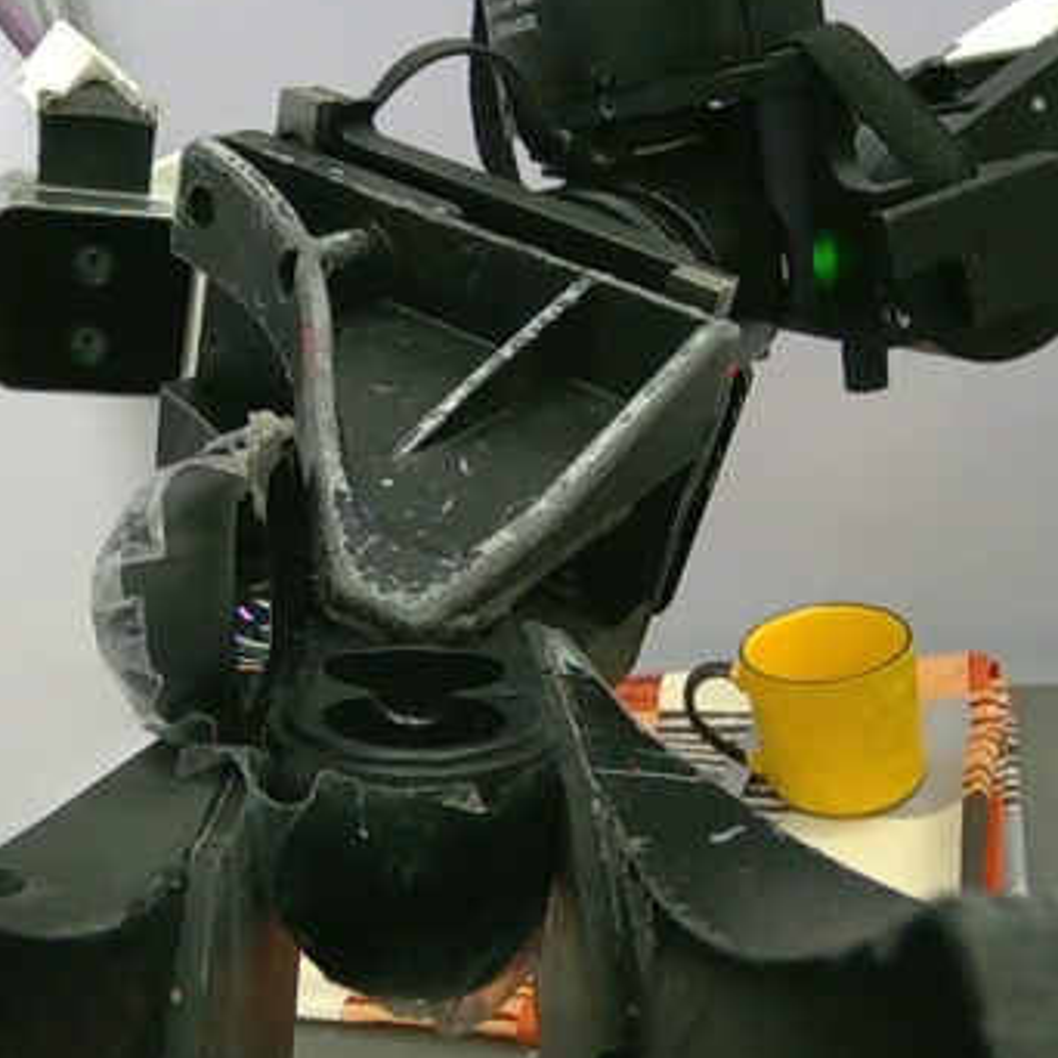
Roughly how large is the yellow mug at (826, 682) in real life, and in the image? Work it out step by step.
Physical size: about 11.5 cm
Opposite edges: (820, 604), (837, 814)
Apparent size = sqrt((837 - 820)^2 + (814 - 604)^2) = 211 px
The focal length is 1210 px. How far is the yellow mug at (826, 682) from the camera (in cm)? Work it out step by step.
Distance = focal length * physical size / apparent size = 1210 * 11.5 / 211 = 65.9 cm
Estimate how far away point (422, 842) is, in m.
0.097
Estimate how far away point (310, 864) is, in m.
0.081
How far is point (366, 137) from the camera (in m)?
0.215
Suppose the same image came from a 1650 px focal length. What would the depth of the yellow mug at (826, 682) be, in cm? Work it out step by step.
Distance = focal length * physical size / apparent size = 1650 * 11.5 / 211 = 89.9 cm
